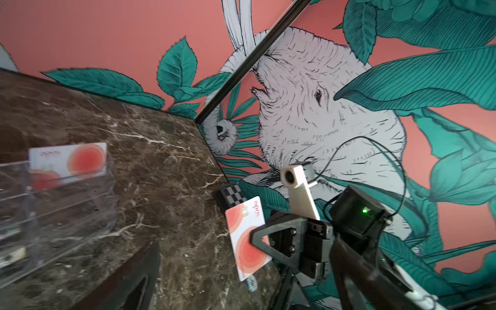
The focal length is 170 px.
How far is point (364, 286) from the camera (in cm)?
6.9
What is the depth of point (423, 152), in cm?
52.0
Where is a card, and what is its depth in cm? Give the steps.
Position in the image: (243, 215)
Edges: (242, 203), (256, 270)
Size in the image = sqrt((256 - 242)**2 + (270 - 203)**2) = 68 px
Actual size ~ 8.4 cm
Depth = focal length * actual size / size in the image = 170 * 8.4 / 68 = 21.0 cm
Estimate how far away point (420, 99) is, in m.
0.524
